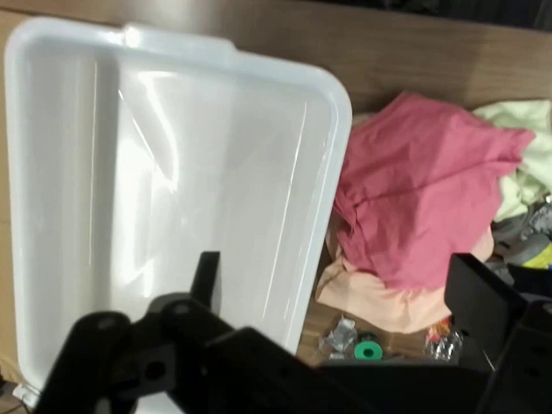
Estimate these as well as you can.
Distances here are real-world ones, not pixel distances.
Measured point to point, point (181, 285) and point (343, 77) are 38.7 cm apart.
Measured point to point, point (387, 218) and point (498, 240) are 18.1 cm apart.
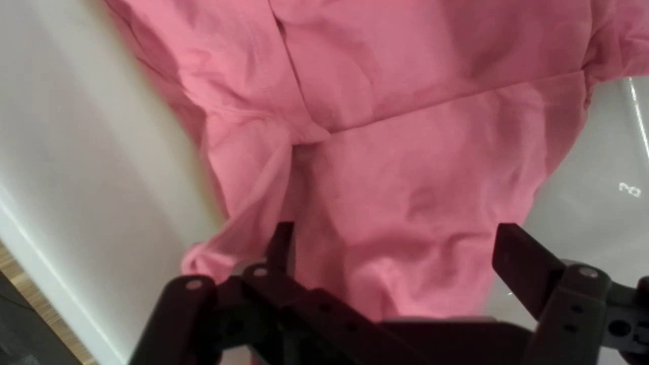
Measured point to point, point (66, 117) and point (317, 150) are 10.5 cm apart.
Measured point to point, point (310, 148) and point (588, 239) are 16.2 cm apart.
